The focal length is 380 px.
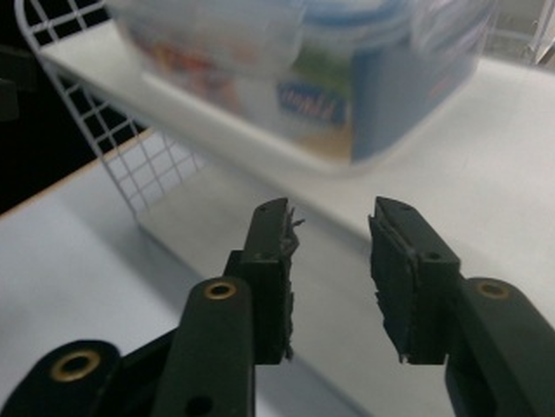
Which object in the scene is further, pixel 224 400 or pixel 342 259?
pixel 342 259

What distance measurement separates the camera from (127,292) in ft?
1.244

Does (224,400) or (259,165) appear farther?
(259,165)

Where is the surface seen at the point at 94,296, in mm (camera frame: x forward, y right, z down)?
(382, -180, 86)

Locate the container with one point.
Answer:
[314, 70]

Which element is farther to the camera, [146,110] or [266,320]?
[146,110]

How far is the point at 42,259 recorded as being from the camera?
42.4 centimetres

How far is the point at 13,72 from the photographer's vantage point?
0.809 feet

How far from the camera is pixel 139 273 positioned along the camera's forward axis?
39.3 centimetres

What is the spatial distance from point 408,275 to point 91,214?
0.462 metres

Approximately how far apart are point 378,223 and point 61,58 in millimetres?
297

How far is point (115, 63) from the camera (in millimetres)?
280

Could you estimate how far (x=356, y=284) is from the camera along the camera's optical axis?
0.331 metres

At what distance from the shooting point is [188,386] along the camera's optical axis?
0.158ft

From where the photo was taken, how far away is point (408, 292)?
0.245 ft

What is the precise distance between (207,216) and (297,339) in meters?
0.172

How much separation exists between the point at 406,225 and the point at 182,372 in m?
0.059

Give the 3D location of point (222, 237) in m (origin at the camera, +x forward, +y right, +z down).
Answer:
(0.390, -0.055, 0.029)
